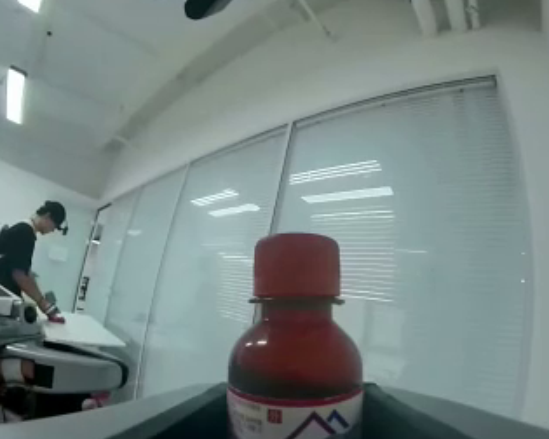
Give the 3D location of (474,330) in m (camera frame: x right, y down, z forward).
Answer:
(0.634, 0.337, 0.650)

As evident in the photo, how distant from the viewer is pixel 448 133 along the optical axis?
0.954 metres

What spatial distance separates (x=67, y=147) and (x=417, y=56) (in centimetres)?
446.7

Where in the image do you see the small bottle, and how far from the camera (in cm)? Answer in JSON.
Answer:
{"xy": [297, 405], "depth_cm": 6.0}

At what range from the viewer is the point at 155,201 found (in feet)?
8.077

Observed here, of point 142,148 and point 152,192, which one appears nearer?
point 152,192

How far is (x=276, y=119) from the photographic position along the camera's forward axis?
166.8 cm

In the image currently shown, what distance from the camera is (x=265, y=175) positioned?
1555 millimetres

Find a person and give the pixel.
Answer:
[18, 246]

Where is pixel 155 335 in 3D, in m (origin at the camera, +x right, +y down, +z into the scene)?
(-0.871, 0.812, 1.714)

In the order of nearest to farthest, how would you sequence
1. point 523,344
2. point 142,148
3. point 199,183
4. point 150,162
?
point 523,344
point 199,183
point 150,162
point 142,148

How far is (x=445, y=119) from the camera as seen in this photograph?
38.81 inches

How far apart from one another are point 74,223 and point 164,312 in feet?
9.644

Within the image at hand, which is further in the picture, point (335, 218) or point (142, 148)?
point (142, 148)

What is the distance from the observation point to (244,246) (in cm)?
143.9

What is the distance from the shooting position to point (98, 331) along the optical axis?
6.323ft

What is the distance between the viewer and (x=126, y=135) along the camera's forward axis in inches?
142.07

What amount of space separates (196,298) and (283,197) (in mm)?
817

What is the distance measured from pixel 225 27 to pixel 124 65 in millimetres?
1227
